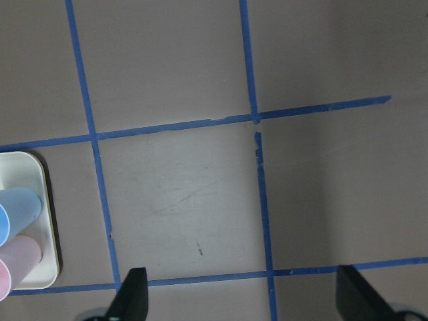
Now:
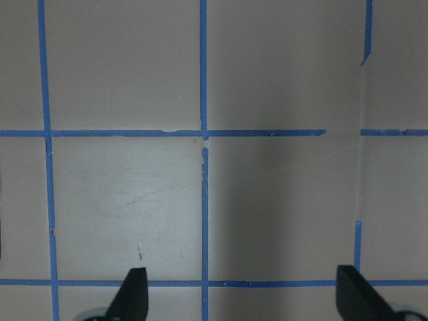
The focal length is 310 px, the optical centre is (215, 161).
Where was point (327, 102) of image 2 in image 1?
[389, 65]
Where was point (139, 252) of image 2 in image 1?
[199, 248]
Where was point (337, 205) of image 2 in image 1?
[409, 178]
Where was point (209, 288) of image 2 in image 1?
[275, 278]
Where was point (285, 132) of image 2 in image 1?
[344, 105]
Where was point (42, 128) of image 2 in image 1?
[87, 133]
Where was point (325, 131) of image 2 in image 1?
[390, 97]
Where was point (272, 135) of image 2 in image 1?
[330, 110]
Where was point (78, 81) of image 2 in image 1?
[117, 79]
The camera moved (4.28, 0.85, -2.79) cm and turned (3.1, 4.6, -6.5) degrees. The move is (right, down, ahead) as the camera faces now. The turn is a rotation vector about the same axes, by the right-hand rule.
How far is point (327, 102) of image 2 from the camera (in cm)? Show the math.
Same point in image 1: (389, 65)
Lens distortion: small
Without the rotation = (389, 65) rotated by (-3.1, -4.6, 6.5) degrees = (364, 104)
Disparity in x = 364 - 327 = 37 px
Pixels from centre = 364 - 215 = 149 px
Depth = (focal length * move right - pixels from centre * move ahead) / disparity = (310 * 4.28 - 149 * (-2.79)) / 37 = (1326.8 - (-415.71)) / 37 = 1742.51 / 37 = 47.1 cm
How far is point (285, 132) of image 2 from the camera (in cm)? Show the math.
Same point in image 1: (344, 105)
Lens distortion: small
Without the rotation = (344, 105) rotated by (-3.1, -4.6, 6.5) degrees = (319, 137)
Disparity in x = 319 - 285 = 34 px
Pixels from centre = 319 - 215 = 104 px
Depth = (focal length * move right - pixels from centre * move ahead) / disparity = (310 * 4.28 - 104 * (-2.79)) / 34 = (1326.8 - (-290.16)) / 34 = 1616.96 / 34 = 47.6 cm
